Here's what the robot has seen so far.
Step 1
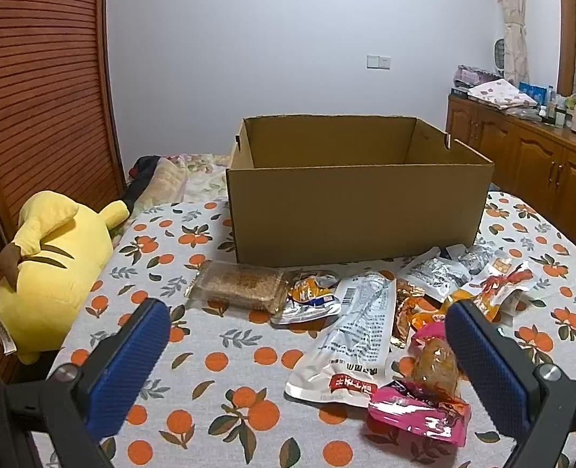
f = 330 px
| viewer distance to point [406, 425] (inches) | 7 |
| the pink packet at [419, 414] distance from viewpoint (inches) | 8 |
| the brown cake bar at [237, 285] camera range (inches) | 13 |
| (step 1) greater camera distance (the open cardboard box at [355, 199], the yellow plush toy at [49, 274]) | yellow plush toy |
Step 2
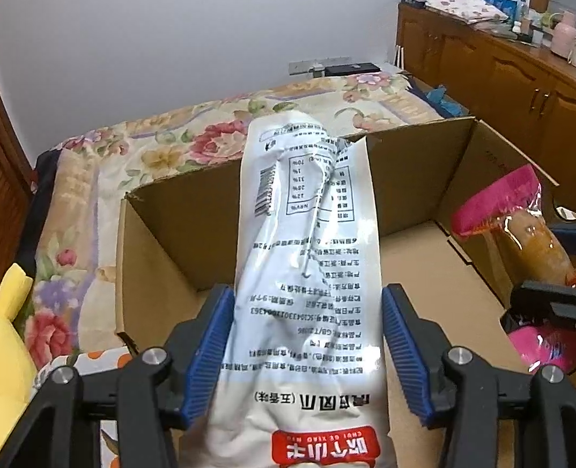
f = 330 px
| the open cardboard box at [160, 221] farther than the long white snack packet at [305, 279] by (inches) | 4 |
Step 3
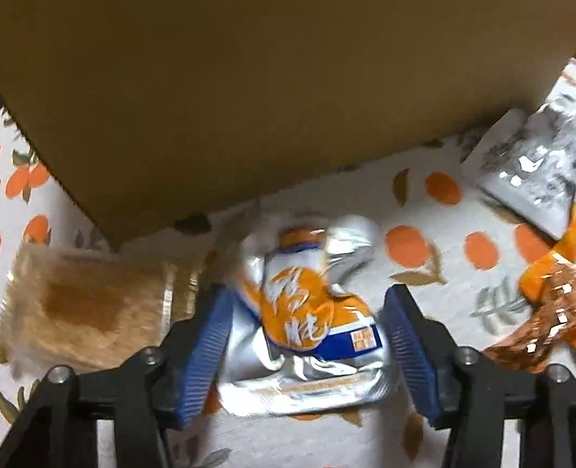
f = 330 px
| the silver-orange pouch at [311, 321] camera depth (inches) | 4 |
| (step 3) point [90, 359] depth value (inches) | 5 |
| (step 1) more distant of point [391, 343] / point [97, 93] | point [97, 93] |
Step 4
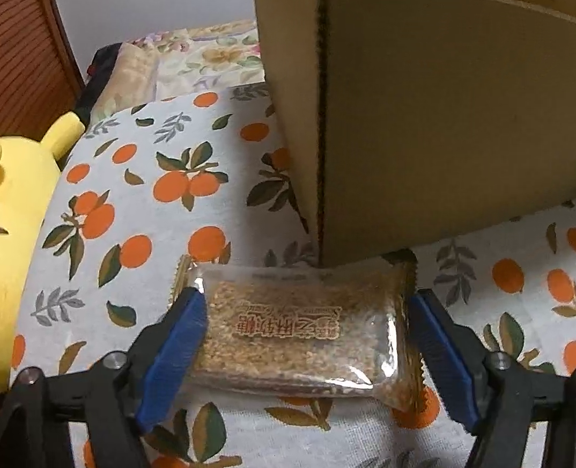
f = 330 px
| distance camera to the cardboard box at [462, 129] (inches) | 4 |
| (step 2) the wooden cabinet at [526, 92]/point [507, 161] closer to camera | point [507, 161] |
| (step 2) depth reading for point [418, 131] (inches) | 10 |
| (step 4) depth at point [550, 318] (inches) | 5 |
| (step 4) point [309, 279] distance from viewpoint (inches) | 5 |
